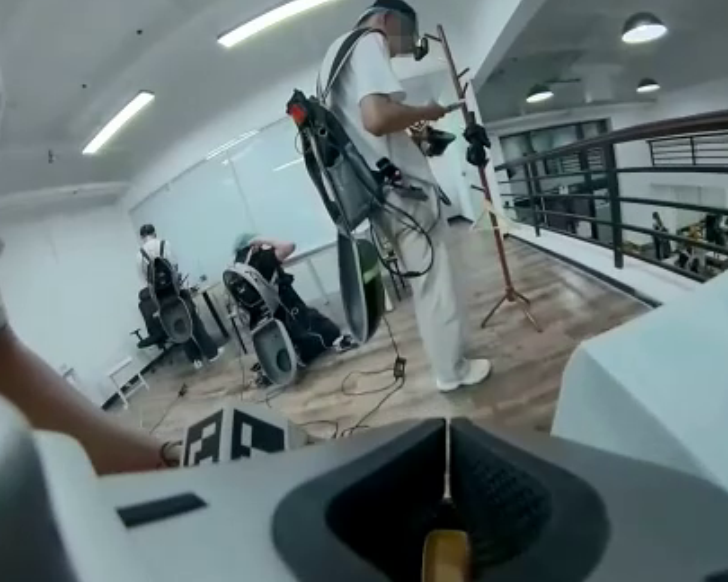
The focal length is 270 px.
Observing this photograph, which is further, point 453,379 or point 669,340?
point 453,379

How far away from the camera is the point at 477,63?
7.774ft

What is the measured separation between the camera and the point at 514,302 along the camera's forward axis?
5.427ft

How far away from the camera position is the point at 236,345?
3.259 metres

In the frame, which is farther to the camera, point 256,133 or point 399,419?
point 256,133

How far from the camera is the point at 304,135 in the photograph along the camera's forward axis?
2.555 ft

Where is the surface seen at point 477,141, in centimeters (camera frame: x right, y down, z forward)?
(49.7, -71.8, 109.9)

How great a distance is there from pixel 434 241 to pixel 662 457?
2.812 feet

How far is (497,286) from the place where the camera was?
201.7 cm

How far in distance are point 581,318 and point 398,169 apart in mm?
1272

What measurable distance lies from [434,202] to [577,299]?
1245 mm

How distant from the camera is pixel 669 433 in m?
0.079

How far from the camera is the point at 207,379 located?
262.1 centimetres

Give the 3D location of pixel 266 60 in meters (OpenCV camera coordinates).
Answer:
(-1.346, -2.710, 2.771)

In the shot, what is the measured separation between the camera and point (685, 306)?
136mm

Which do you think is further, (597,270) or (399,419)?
(597,270)

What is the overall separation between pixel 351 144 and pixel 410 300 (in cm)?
186.5
